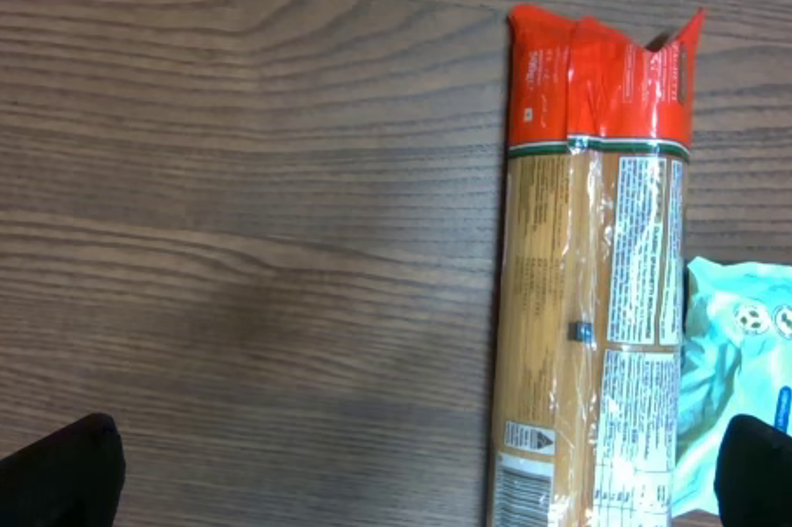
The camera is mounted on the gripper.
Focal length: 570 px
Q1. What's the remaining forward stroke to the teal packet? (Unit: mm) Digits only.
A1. 124

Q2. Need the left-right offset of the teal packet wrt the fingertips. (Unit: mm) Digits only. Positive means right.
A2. +151

